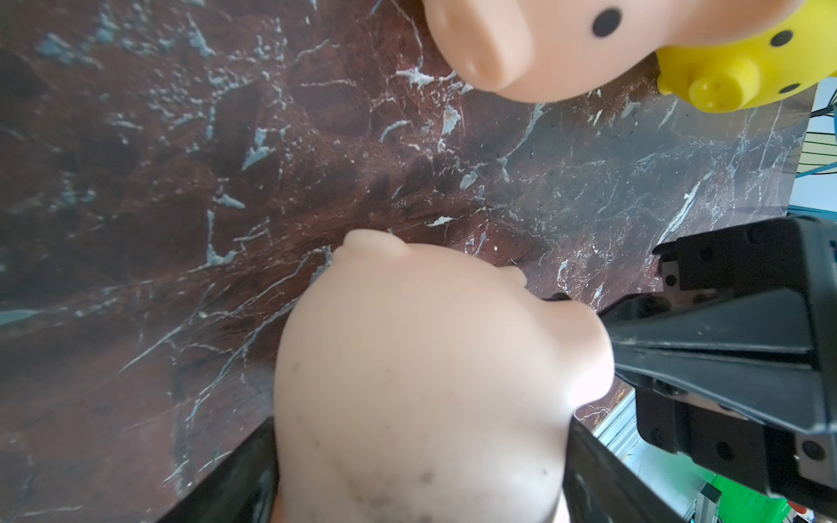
In which direction, leftward or rightward from the camera, would a sideways sweep of the peach rounded plastic piggy bank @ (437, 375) bring it into contact with the bright yellow plastic pig?
=> rightward
A curtain drawn sideways across the camera's view hides the bright yellow plastic pig sooner than the peach rounded plastic piggy bank. Was it drawn from the left or right?
=> right
If the peach rounded plastic piggy bank and the bright yellow plastic pig were lined up directly in front of the lens without changing how far each is from it, which would stay fully visible, the peach rounded plastic piggy bank or the bright yellow plastic pig?
=> the peach rounded plastic piggy bank
At a constant speed, which of the bright yellow plastic pig or the peach rounded plastic piggy bank would the camera reach sooner if heading straight for it?
=> the peach rounded plastic piggy bank
